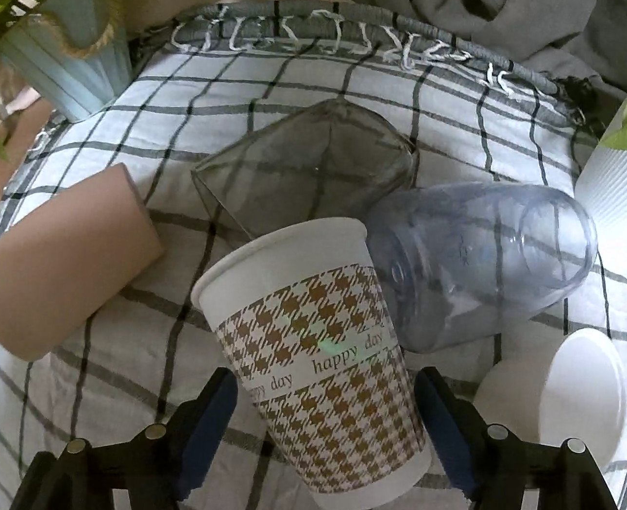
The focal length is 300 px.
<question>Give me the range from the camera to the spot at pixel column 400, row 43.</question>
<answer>about 0.231 m</answer>
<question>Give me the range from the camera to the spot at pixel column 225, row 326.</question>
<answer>about 0.086 m</answer>
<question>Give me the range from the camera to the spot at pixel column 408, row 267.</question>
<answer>about 0.095 m</answer>
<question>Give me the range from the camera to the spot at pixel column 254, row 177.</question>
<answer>about 0.113 m</answer>
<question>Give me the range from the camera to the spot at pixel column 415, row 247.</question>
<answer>about 0.094 m</answer>
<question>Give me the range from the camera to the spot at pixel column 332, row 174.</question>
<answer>about 0.117 m</answer>
